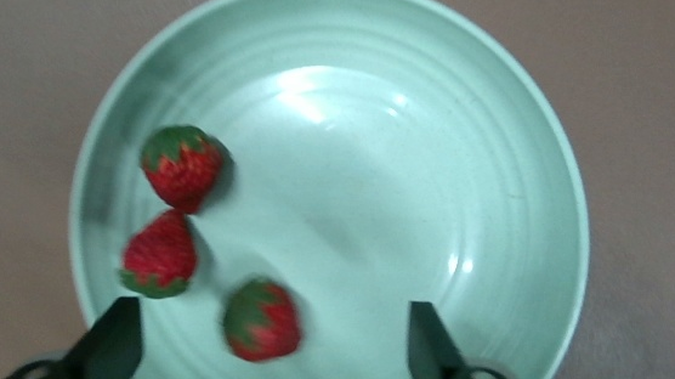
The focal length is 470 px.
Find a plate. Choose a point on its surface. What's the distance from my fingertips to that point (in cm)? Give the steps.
Where the fingertips would meet: pixel (275, 329), depth: about 16.4 cm
Plate: pixel (398, 170), depth: about 19.6 cm
Forward = object depth - fingertip depth = 19.6 - 16.4 = 3.2 cm
Right of the fingertips: about 4.9 cm
Down from the fingertips: about -5.4 cm
Straight-line distance = sqrt(forward^2 + right^2 + down^2) = sqrt(3.2^2 + 4.9^2 + (-5.4)^2) = 8.0 cm
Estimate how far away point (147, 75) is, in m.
0.20
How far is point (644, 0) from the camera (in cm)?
18.5
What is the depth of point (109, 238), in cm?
20.5
